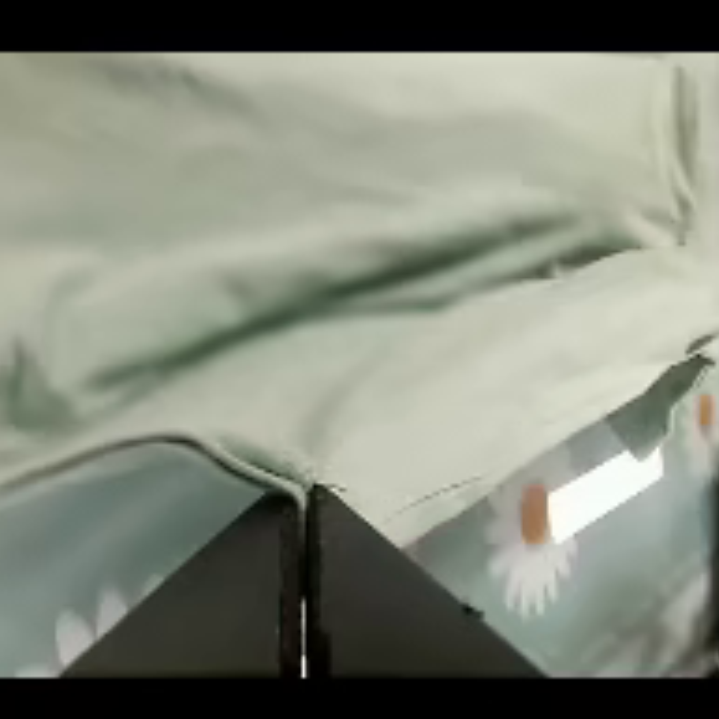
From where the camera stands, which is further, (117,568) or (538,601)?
(538,601)

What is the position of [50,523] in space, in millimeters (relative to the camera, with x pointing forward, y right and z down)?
(300, -106, 56)

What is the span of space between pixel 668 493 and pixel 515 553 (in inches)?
9.46

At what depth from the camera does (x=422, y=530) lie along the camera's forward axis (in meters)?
0.47

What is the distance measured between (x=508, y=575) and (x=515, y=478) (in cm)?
5.8

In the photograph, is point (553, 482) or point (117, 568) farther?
point (553, 482)

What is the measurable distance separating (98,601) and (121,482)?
43 millimetres

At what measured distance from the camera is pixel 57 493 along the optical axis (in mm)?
303

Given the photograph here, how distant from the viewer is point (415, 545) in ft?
1.54

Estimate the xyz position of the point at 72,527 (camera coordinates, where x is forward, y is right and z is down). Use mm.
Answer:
(306, -100, 59)

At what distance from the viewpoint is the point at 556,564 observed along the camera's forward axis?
586mm

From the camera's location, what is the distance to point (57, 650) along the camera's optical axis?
0.983 feet

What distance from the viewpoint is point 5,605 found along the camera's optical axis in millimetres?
286

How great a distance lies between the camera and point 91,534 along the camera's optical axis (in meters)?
0.31

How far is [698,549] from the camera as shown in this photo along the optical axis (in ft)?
2.55

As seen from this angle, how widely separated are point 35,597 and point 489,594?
299 millimetres

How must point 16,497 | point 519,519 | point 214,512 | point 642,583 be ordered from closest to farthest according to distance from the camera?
point 16,497 < point 214,512 < point 519,519 < point 642,583

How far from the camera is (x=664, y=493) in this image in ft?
2.38

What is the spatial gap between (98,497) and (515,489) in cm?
30.2

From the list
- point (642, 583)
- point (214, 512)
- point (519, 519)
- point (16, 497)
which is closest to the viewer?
point (16, 497)

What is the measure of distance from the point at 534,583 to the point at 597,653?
102 mm

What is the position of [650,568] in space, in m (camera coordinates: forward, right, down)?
(0.699, 0.224, 0.161)

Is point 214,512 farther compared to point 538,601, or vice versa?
point 538,601
